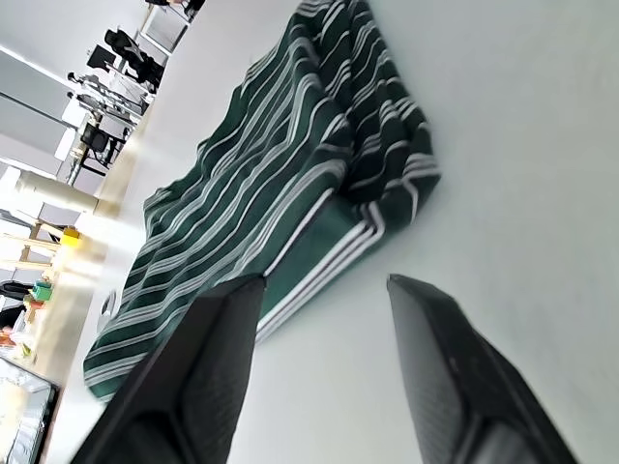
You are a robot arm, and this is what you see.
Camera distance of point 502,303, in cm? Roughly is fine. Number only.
10
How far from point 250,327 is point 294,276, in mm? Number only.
58
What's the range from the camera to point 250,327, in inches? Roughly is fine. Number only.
3
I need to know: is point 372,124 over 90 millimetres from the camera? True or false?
True
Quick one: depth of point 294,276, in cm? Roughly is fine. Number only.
15
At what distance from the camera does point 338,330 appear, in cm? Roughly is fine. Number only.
14
